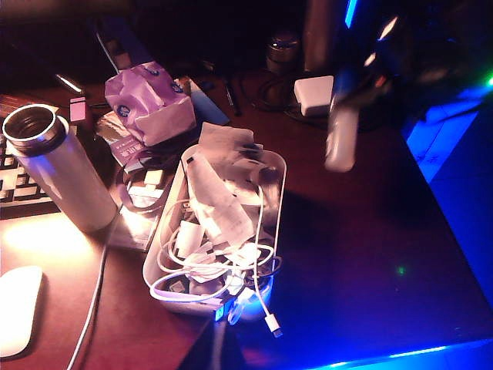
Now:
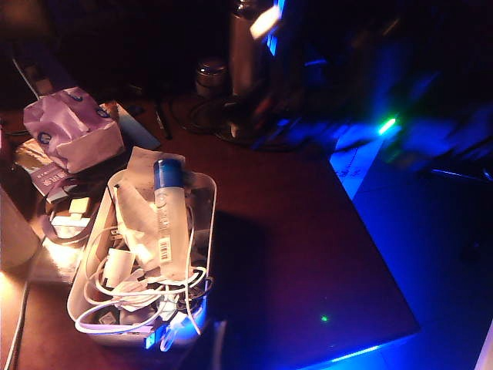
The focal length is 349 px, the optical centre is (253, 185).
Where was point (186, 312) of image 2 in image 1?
[253, 289]
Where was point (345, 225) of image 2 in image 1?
[422, 214]
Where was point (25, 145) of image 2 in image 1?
[105, 117]
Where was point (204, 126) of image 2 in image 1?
[273, 104]
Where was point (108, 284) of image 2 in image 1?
[179, 254]
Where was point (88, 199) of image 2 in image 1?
[161, 171]
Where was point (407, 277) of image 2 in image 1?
[479, 275]
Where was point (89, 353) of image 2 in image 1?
[159, 317]
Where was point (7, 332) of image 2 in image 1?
[87, 290]
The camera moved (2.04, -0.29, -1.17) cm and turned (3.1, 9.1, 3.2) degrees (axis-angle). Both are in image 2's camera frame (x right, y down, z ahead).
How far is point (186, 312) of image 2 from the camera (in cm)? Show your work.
In image 1: (253, 289)
Lens distortion: small
Without the rotation = (253, 289) rotated by (-3.1, -9.1, -3.2) degrees = (203, 313)
Parallax in x = 203 − 186 = 17 px
Pixels from centre = 203 − 253 = -50 px
Depth = (focal length × move right − pixels from centre × move ahead) ÷ parallax = (349 × 2.04 − (-50) × (-1.17)) ÷ 17 = (711.96 − 58.5) ÷ 17 = 653.46 ÷ 17 = 38.4 cm
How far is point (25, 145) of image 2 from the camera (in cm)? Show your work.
In image 1: (105, 117)
Lens distortion: small
Without the rotation = (105, 117) rotated by (-3.1, -9.1, -3.2) degrees = (33, 142)
Parallax in x = 33 − 25 = 8 px, too small to triangulate
Estimated depth ≈ 60.6 cm
